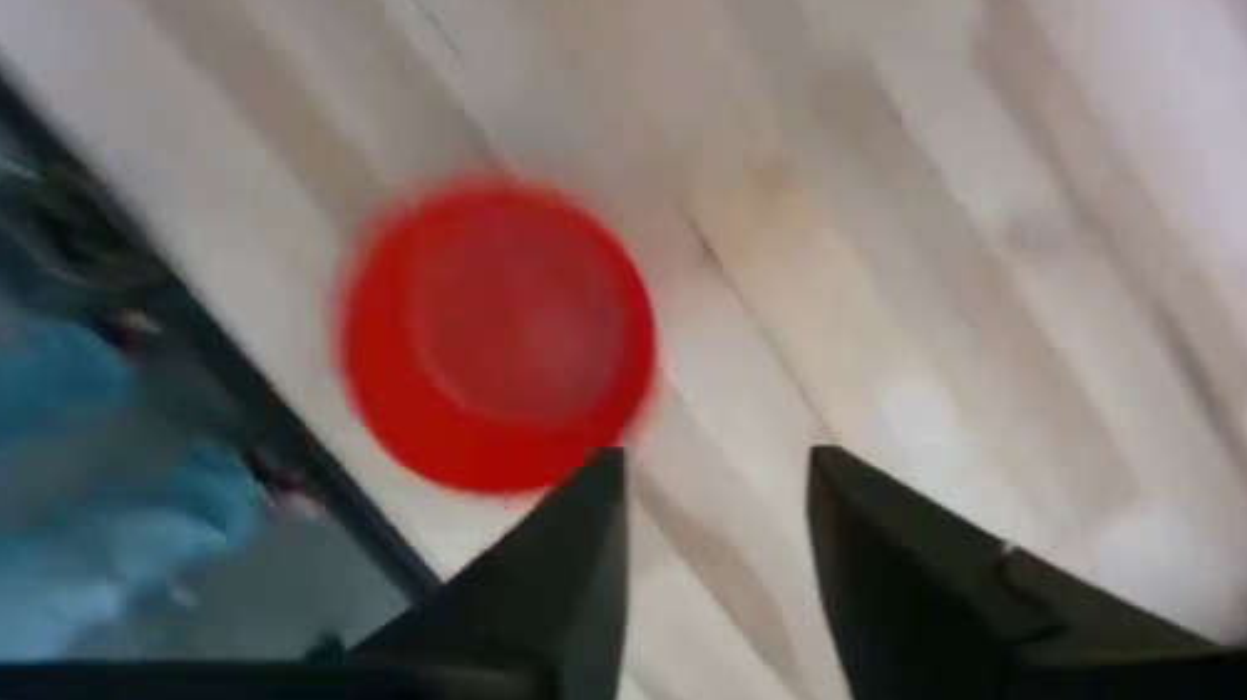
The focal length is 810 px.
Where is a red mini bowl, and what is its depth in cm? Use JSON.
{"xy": [495, 333], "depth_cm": 33.2}
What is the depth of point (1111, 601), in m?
0.069
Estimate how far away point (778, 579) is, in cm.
35.6
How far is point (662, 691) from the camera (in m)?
0.375
